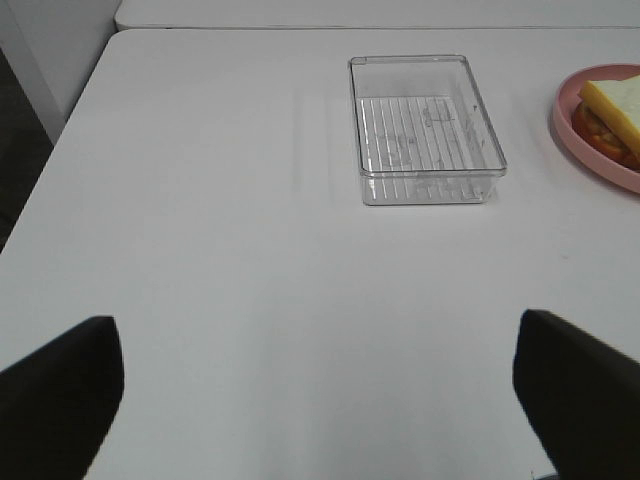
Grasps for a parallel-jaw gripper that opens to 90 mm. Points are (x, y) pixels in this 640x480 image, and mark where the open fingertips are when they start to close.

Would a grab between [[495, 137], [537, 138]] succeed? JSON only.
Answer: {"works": false, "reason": "misses"}

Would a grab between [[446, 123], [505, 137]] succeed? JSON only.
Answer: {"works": true}

